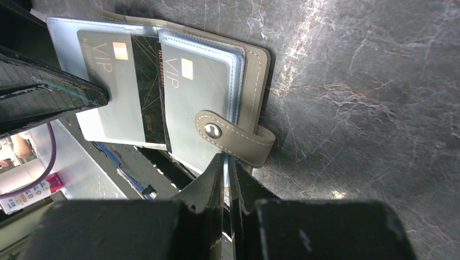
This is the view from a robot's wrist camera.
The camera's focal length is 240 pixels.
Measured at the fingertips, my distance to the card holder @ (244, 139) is 0.035 m.
